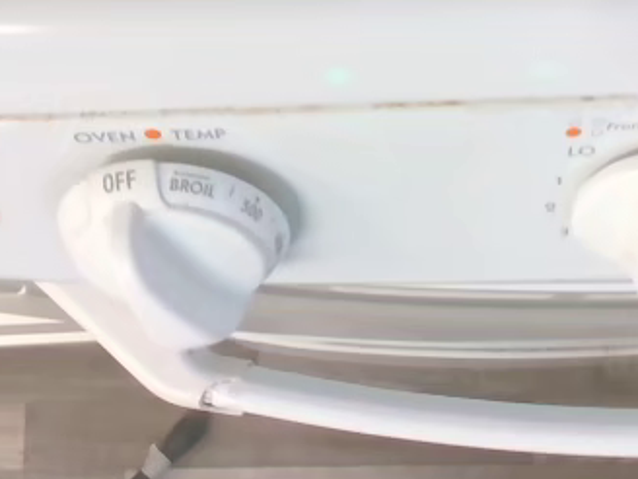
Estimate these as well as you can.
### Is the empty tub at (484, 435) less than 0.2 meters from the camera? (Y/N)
Empty tub not visible.

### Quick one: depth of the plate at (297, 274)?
Not in frame.

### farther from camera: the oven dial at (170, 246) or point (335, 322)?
Point (335, 322).

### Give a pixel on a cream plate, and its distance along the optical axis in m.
Can't see any cream plate.

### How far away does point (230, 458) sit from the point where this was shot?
Approximately 1.179 meters.

